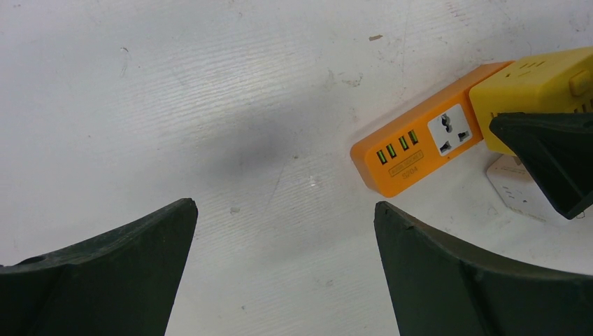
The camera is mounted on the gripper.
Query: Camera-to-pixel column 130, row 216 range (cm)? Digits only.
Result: 25.5
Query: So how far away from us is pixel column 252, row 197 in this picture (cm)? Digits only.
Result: 26.9
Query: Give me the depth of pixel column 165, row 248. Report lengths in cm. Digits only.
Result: 11.5
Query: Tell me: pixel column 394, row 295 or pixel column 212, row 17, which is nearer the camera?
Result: pixel column 394, row 295
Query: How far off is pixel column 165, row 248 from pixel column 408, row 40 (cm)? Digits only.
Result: 25.6
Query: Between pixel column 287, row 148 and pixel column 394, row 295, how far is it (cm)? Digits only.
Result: 16.7
